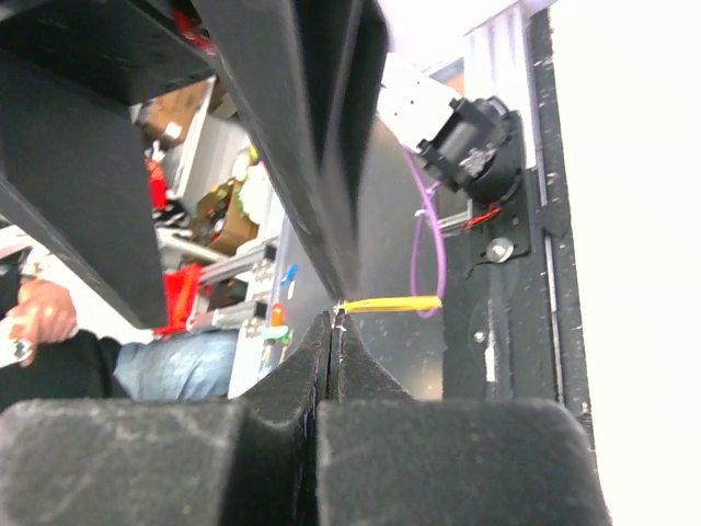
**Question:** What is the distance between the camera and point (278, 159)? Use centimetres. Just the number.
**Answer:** 9.2

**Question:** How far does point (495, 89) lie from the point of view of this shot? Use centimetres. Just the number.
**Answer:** 58.9

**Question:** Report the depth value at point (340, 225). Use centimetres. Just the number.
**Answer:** 10.8

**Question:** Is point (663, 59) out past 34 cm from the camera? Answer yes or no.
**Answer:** Yes.

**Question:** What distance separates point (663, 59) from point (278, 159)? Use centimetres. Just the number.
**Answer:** 52.0

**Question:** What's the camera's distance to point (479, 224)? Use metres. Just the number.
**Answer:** 0.526

